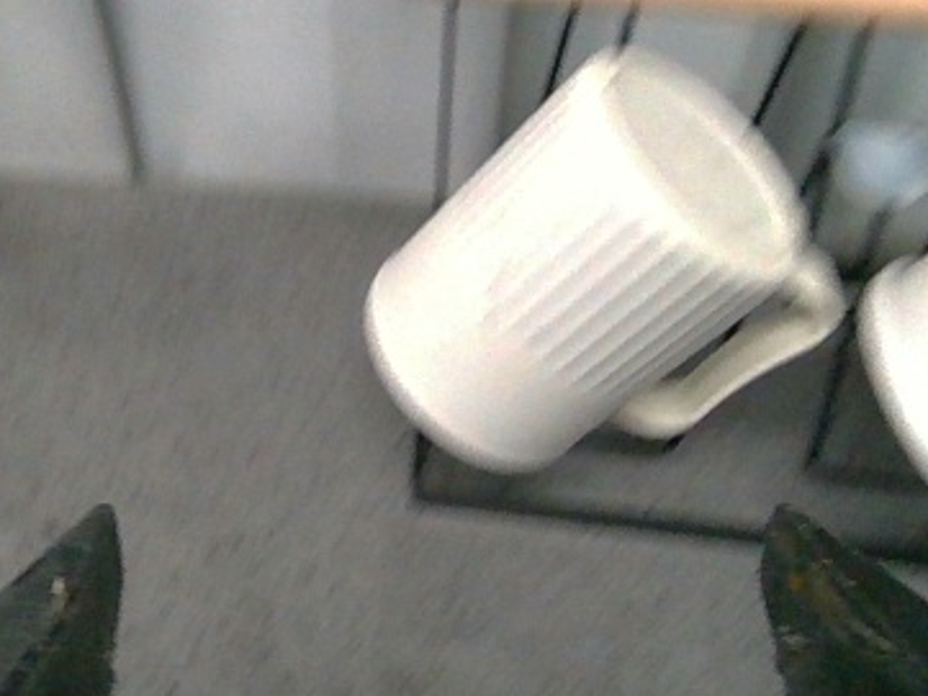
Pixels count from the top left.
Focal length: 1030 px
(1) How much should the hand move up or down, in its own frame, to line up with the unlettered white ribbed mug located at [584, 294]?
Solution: Down: 5.5 cm.
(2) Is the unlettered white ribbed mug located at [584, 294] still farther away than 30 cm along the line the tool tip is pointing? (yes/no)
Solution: No.
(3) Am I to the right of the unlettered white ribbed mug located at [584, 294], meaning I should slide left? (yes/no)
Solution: No.
